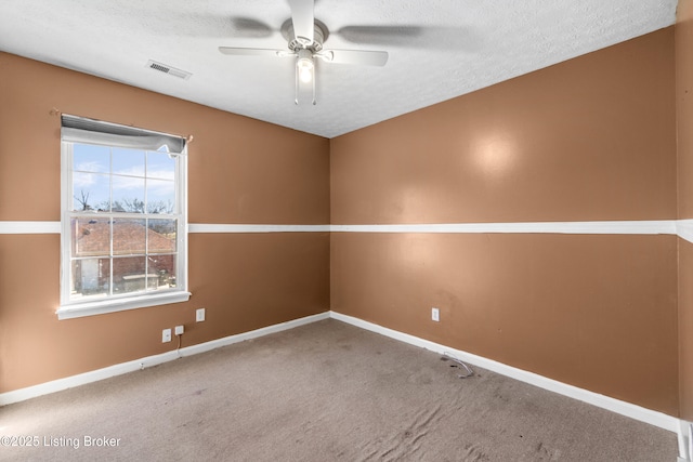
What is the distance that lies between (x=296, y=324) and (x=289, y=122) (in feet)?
8.25

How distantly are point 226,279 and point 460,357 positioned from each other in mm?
2537

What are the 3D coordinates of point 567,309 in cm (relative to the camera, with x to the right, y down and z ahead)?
(169, 60, 230)

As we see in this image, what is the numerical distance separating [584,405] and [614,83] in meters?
2.28

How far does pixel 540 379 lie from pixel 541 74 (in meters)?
2.44

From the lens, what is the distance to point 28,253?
2268mm

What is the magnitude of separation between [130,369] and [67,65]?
2.55 m

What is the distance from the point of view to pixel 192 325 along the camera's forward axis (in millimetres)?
3047

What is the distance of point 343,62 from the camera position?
79.4 inches

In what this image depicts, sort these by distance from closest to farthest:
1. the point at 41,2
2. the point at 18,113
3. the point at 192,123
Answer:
the point at 41,2 < the point at 18,113 < the point at 192,123

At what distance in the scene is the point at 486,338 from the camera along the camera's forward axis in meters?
2.75

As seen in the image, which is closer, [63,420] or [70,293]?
[63,420]

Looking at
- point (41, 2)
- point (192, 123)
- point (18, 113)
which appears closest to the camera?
point (41, 2)

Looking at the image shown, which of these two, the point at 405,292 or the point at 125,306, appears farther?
the point at 405,292

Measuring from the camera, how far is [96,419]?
79.8 inches

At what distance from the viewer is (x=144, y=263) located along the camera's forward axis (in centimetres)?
286

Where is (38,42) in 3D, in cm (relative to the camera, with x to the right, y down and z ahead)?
(-211, -129, 207)

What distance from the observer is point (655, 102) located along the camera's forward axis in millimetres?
1944

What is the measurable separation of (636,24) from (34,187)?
170 inches

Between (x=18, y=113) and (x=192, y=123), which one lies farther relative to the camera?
(x=192, y=123)

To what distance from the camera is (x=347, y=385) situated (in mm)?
2469

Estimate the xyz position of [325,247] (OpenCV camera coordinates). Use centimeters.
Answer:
(-30, 23, 424)

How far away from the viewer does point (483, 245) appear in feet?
9.11
